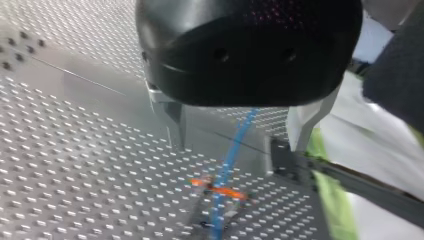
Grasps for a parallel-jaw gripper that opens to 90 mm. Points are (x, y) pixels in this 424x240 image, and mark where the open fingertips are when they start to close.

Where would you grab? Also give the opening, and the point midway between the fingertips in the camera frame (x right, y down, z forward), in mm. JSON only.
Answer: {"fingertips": [[212, 203], [232, 183]], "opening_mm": 53, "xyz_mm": [10, 87, 413]}

